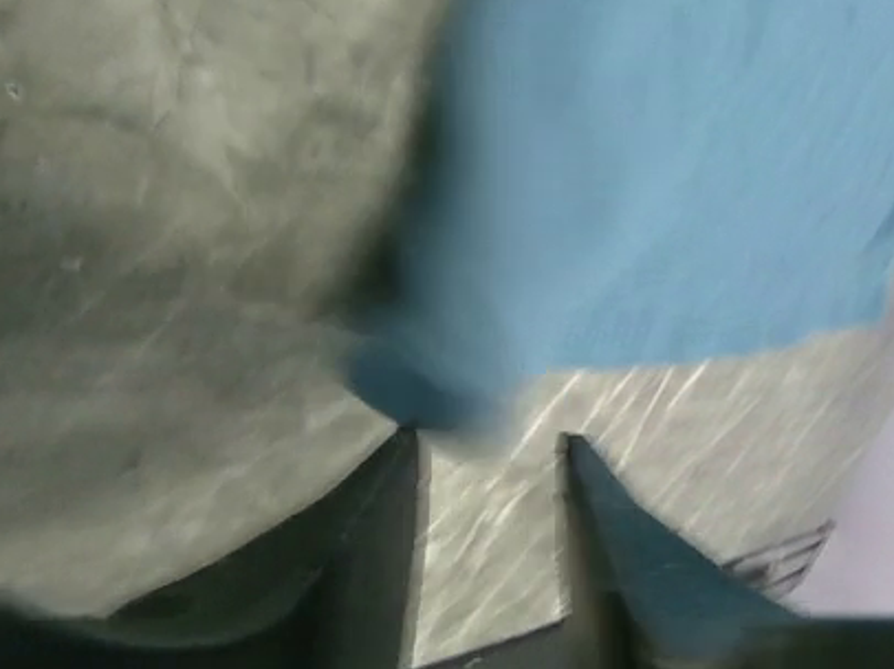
the blue cloth near (732,25) lateral side = right
the blue cloth near (732,25) depth (from camera) (centimetres) = 22.9
